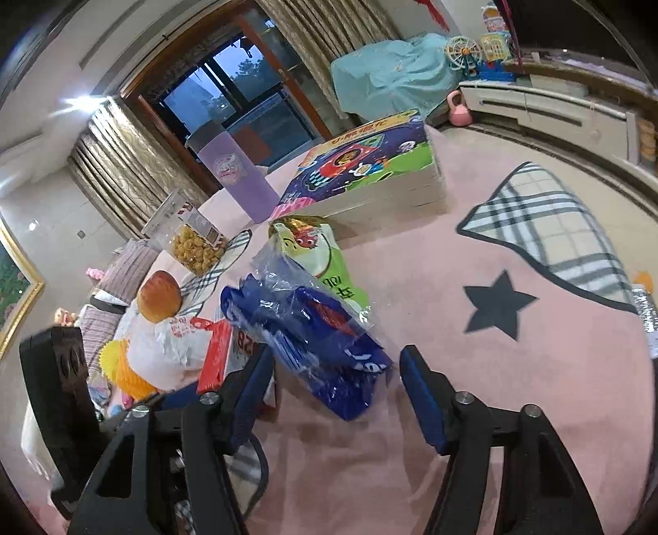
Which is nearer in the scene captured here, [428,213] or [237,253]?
[428,213]

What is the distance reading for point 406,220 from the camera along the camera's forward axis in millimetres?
205

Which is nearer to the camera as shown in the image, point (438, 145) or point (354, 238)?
point (354, 238)

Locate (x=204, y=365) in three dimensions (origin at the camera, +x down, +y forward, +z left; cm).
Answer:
(5.8, 15.3, 9.1)

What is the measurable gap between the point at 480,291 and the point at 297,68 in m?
2.623

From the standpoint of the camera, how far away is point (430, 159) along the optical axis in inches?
6.99

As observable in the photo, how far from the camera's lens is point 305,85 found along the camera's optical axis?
1.897 meters

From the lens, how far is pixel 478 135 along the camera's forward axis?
3.774 ft

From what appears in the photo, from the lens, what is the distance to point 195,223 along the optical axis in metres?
0.370

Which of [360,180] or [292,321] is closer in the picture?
[292,321]

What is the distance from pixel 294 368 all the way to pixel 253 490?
0.099 m

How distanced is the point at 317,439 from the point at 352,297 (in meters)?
0.097

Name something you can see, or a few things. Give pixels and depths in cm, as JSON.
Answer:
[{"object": "crumpled blue plastic wrapper", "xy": [317, 333], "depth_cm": 11.4}, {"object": "carton", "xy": [216, 358], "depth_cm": 15.0}, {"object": "green snack bag", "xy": [317, 255], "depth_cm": 19.3}, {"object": "puzzle box", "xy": [370, 173], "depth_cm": 21.0}]

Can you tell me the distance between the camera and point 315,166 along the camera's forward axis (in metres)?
0.288

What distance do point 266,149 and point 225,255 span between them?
11.509 ft

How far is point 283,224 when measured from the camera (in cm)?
20.2

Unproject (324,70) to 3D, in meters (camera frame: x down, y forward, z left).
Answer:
(-1.888, 1.674, 0.094)

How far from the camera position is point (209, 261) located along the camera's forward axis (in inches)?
15.75
